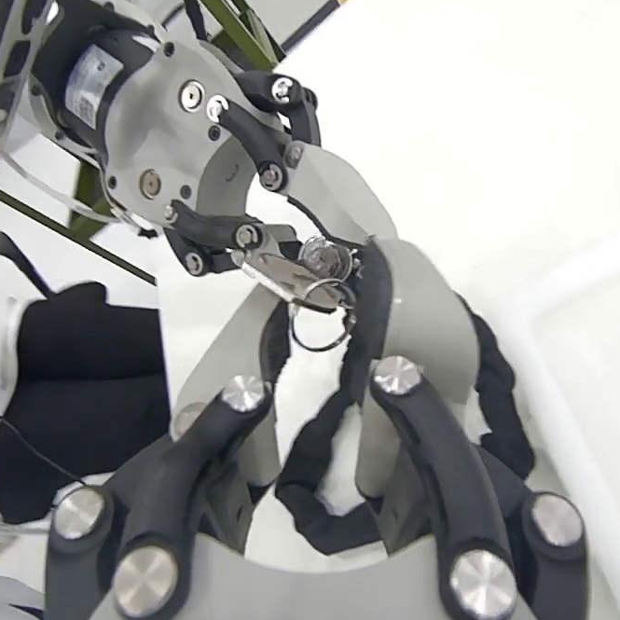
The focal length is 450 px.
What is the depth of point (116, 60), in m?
0.18
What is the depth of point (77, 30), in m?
0.19
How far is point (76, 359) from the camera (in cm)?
74.8
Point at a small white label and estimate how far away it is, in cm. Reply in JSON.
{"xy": [93, 73], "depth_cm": 18.6}
